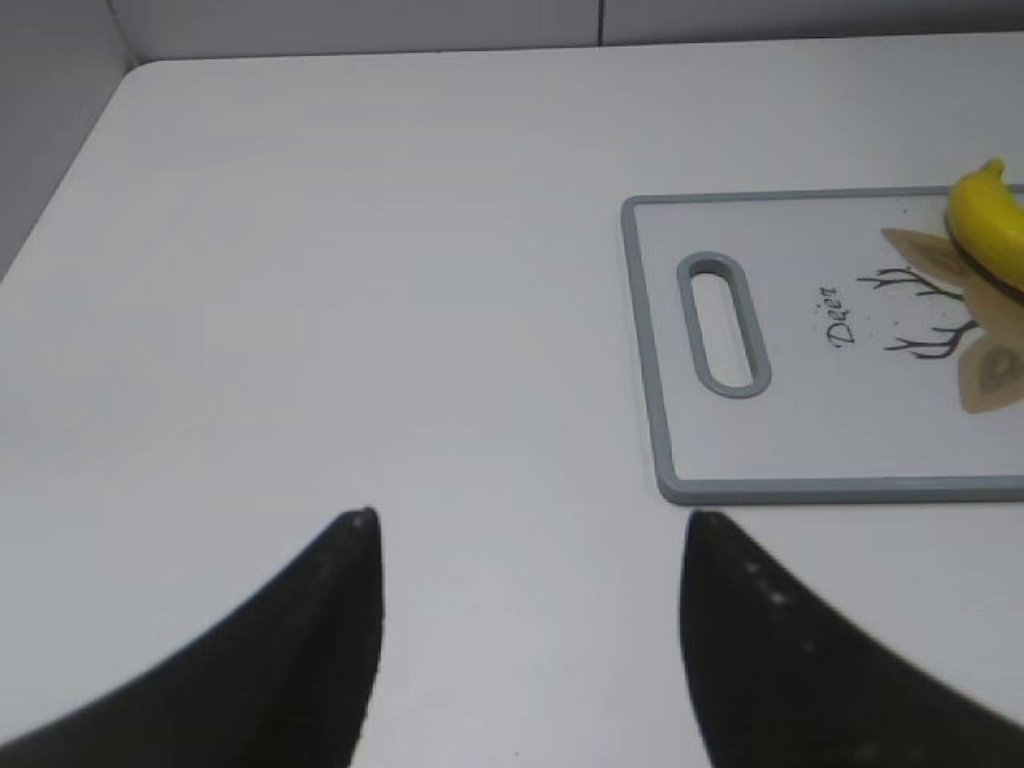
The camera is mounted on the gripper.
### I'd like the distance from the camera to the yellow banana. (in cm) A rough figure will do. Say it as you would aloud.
forty-five centimetres

